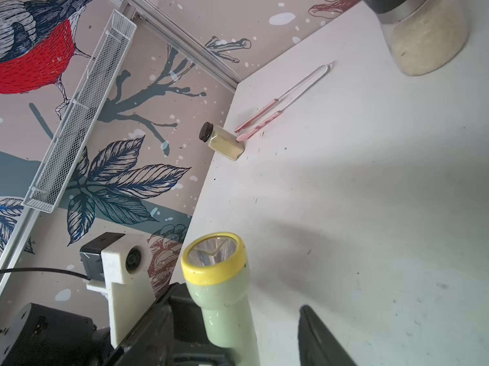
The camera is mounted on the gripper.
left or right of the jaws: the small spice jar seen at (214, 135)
Easy: left.
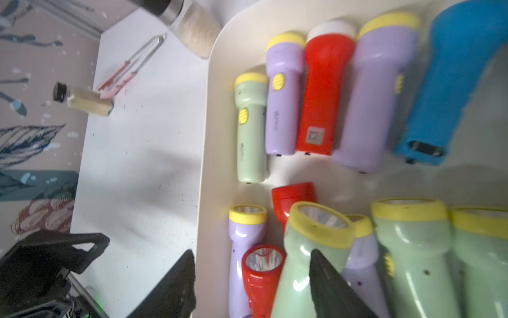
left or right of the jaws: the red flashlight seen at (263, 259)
Easy: right.
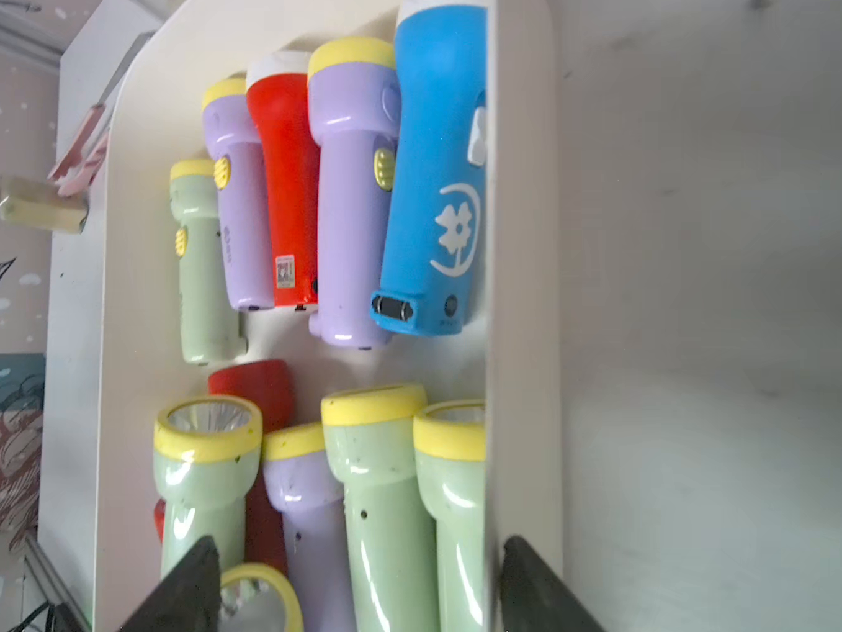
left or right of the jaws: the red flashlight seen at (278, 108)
Easy: left.
